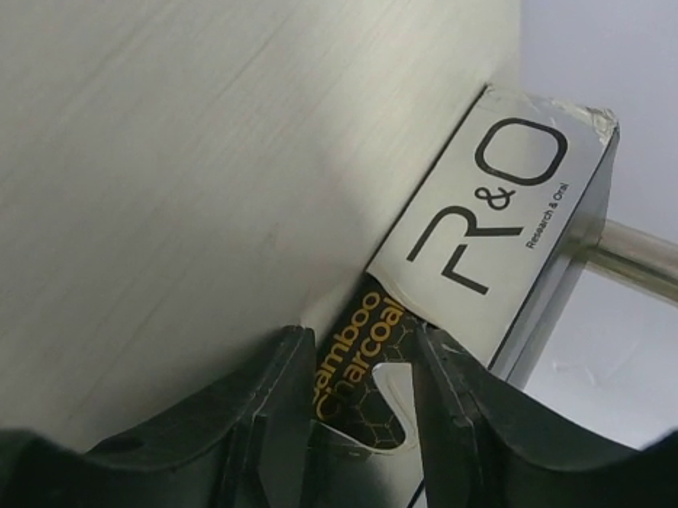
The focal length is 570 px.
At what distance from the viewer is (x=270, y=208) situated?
121 mm

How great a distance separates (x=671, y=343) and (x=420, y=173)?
22.0 cm

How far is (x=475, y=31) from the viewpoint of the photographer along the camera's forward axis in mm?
170

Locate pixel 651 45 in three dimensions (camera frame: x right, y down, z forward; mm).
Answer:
(172, -115, 305)

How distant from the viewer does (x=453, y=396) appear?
0.09m

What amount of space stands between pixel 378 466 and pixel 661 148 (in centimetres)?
26.6

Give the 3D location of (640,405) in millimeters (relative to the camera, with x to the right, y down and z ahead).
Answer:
(172, 87, 317)

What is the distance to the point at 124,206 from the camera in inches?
3.52

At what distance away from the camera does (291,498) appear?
0.406 ft

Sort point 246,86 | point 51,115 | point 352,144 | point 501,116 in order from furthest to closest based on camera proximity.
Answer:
point 501,116, point 352,144, point 246,86, point 51,115

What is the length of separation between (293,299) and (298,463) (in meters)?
0.04

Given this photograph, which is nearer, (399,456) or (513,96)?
(399,456)

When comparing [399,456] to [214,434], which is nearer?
[214,434]

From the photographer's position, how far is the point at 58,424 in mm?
97

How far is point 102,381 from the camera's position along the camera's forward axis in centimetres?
10.1

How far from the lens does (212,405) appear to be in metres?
0.09

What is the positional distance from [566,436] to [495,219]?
0.326 feet
